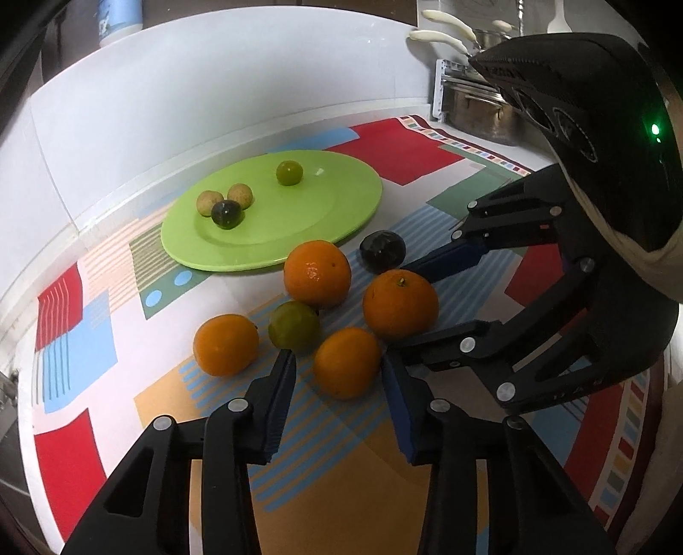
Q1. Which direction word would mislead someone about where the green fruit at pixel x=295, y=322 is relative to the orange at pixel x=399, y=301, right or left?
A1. right

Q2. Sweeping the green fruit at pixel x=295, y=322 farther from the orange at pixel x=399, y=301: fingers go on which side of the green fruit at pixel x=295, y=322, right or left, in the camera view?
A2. right

